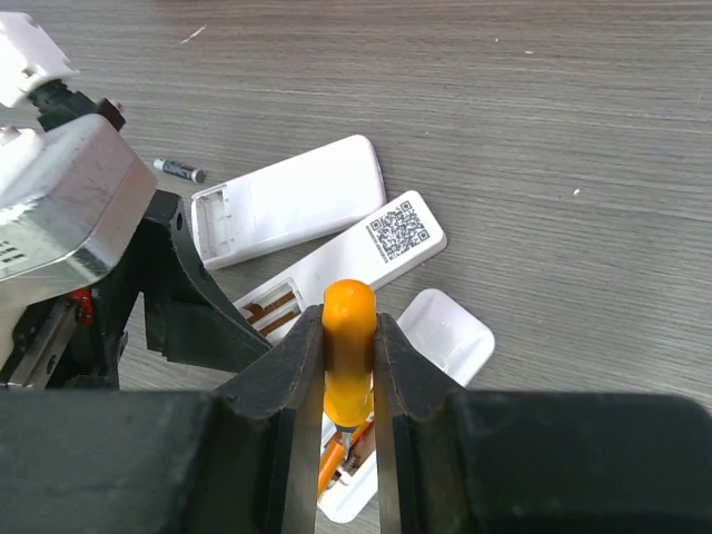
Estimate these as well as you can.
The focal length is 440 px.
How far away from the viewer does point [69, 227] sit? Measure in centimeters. 9.4 centimeters
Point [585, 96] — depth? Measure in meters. 0.240 meters
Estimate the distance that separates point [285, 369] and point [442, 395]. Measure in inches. 1.3 inches
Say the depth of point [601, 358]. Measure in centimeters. 21.7 centimeters
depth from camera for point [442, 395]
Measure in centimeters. 7.8 centimeters
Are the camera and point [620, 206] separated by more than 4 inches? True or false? True
